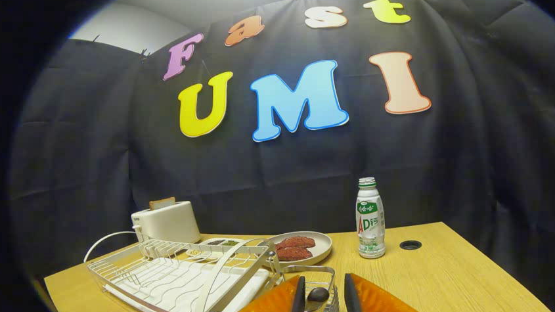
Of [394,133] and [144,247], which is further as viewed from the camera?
[394,133]

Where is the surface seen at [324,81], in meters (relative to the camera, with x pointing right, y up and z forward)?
(0.150, 0.305, 0.707)

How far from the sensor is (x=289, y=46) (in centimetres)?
79.0

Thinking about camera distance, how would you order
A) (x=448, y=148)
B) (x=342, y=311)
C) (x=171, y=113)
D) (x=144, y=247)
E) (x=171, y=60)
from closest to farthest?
(x=342, y=311)
(x=144, y=247)
(x=448, y=148)
(x=171, y=113)
(x=171, y=60)

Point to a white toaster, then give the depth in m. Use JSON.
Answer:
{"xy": [168, 221], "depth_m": 0.591}

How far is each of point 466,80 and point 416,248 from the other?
70.6cm

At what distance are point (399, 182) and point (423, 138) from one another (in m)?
0.186

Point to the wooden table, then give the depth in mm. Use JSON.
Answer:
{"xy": [455, 289], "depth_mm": 171}

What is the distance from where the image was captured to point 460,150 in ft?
1.686

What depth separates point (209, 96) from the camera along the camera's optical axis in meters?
0.899

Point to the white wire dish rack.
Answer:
(179, 272)

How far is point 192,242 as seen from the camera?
2.157 ft

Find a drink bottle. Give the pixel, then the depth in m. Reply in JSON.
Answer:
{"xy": [370, 219], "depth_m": 0.383}

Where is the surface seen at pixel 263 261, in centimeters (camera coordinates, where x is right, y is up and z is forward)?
(-3.2, -20.9, 33.6)

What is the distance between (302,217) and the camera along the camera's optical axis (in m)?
0.686

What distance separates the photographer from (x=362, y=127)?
0.642m

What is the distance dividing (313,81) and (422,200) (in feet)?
1.949

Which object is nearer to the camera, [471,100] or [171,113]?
[471,100]

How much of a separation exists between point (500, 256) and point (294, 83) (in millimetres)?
1030

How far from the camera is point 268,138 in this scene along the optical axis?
0.765 meters

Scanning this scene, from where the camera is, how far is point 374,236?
1.230 ft
